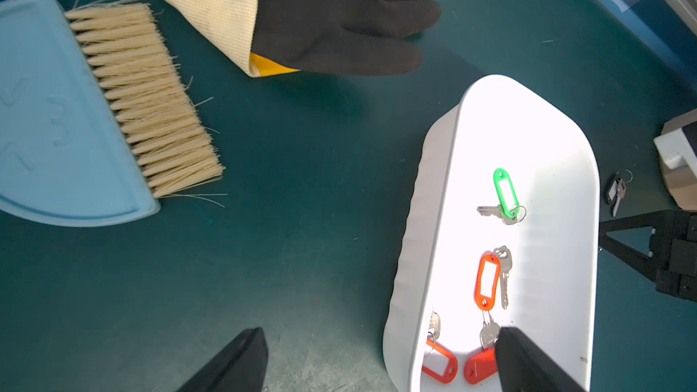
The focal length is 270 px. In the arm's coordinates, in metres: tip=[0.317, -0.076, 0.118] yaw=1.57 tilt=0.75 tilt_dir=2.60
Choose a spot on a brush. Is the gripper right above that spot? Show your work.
Brush: at (141, 98)
Spot straight below the gripper: (317, 274)
Gap right in the image: about -0.105 m
Gap up in the image: about 0.100 m
Image right, in the arm's axes = (cos(yaw), sin(yaw)) = (cos(1.57), sin(1.57)) = (0.001, 1.000)
Image up, in the arm's axes = (-sin(yaw), cos(yaw)) = (-1.000, 0.001)
Move = gap right * image right + gap up * image up = -0.105 * (0.001, 1.000) + 0.100 * (-1.000, 0.001) = (-0.100, -0.105) m
Goal = tip + move = (0.317, -0.076) + (-0.100, -0.105) = (0.217, -0.181) m
Length of the move = sqrt((-0.100)^2 + (-0.105)^2) = 0.145 m
Lined up (within 0.02 m)? 0.145 >= 0.02, so no
